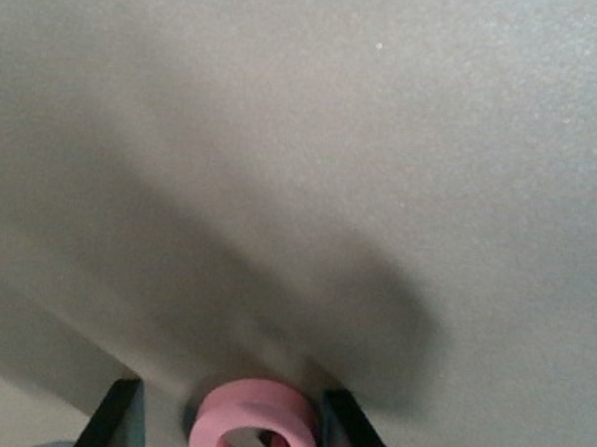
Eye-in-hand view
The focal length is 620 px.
How far from the camera would you say the spot at pixel [378, 66] is? Report lengths in millimeters.
118 mm
How far away does the spot at pixel [266, 231] sit from the point where this was shot? Report lengths in millimeters.
134 mm
distance camera the spot at pixel [16, 400]
Report lengths in millimeters.
158 mm
